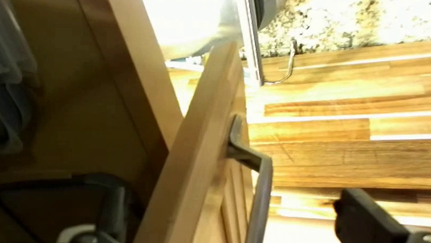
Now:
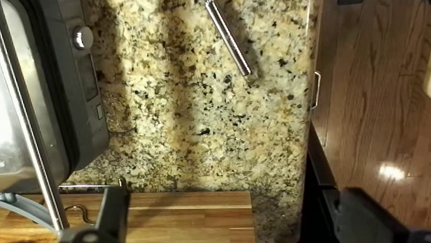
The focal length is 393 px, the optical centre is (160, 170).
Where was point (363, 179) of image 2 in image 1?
out of view
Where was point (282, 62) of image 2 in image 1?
out of view
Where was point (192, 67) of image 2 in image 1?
out of view
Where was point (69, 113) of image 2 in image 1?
out of view
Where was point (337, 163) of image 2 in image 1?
out of view
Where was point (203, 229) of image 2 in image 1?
[391, 78]
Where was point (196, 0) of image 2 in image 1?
out of view
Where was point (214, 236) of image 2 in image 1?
[404, 83]
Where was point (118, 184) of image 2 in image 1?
[289, 47]
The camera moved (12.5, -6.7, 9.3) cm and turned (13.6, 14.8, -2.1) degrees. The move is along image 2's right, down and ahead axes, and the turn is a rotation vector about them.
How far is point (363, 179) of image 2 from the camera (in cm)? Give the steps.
In image 1: out of view, so can't triangulate
Depth ≈ 183.1 cm
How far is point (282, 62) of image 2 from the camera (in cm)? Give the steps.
In image 1: out of view, so can't triangulate
Depth ≈ 57.6 cm
